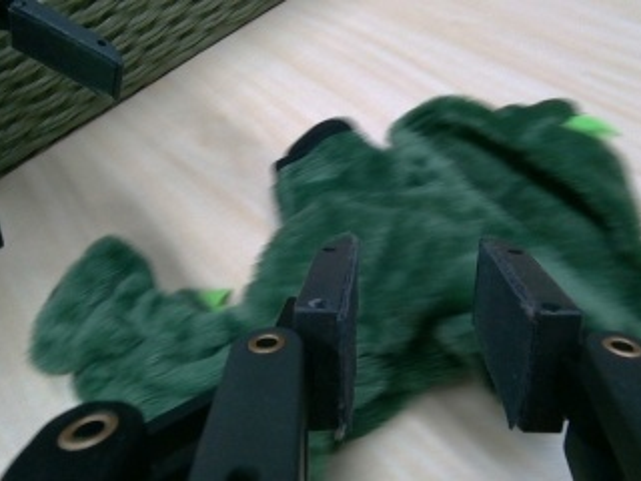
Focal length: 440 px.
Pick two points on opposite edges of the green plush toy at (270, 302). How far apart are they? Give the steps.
Actual span ≈ 24.7 cm
Endpoints: (54, 373), (627, 187)
Apparent span = sqrt((627 - 54)^2 + (373 - 187)^2) = 602 px
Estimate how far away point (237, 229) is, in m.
0.231
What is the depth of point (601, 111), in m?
0.243
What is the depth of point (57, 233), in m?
0.247
